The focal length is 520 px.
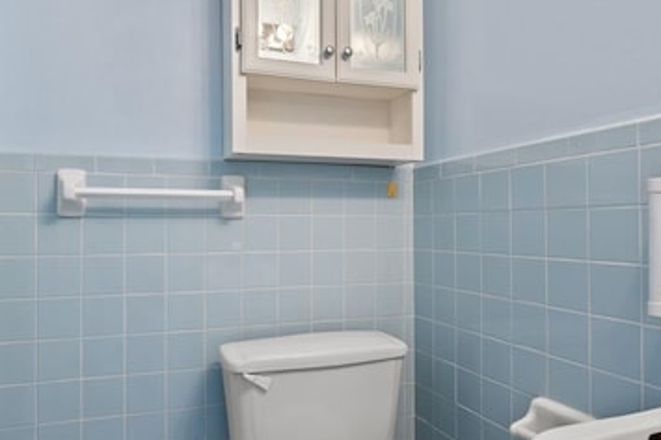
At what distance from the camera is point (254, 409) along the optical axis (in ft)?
4.06

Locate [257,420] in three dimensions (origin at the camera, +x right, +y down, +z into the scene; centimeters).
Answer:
(-18, 49, 124)

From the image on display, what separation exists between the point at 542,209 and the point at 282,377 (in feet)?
2.37

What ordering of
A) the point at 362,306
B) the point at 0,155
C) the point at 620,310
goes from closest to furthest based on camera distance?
1. the point at 620,310
2. the point at 0,155
3. the point at 362,306

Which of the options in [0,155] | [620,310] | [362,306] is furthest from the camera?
[362,306]

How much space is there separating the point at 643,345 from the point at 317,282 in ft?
2.70

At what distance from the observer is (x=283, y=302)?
4.85ft

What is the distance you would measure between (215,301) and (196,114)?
0.52 meters

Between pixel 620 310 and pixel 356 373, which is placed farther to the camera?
pixel 356 373

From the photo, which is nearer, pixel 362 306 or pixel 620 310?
pixel 620 310

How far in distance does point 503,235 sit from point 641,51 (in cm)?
48

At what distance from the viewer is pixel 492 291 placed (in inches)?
52.1

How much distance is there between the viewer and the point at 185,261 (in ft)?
4.55

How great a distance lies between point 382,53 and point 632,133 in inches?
26.8

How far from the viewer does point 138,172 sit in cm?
135

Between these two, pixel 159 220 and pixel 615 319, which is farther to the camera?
pixel 159 220

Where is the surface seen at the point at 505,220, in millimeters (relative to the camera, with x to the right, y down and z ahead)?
(421, 4, 1287)

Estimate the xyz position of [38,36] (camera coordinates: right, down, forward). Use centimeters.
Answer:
(-74, -46, 127)

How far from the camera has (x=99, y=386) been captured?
129 cm

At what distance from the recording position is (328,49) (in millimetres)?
1371

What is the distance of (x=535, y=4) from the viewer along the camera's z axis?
1.23m

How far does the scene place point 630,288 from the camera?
0.99 m

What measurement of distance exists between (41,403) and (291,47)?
3.63 feet
